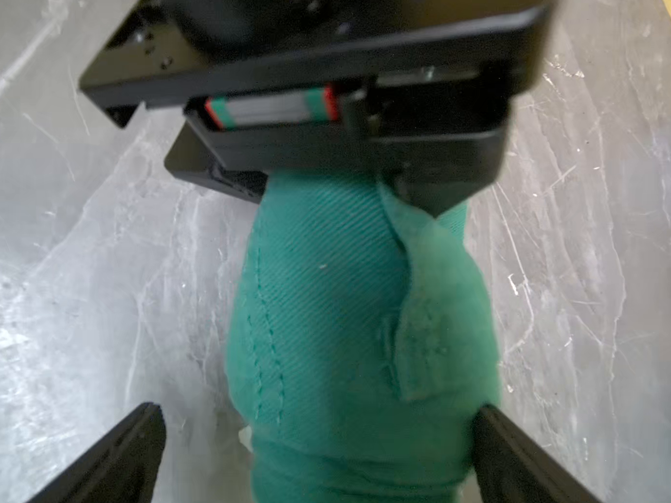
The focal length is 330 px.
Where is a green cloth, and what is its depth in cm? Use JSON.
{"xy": [364, 352], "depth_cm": 8.4}
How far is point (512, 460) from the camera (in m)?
0.075
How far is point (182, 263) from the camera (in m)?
0.149
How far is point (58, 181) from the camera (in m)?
0.138
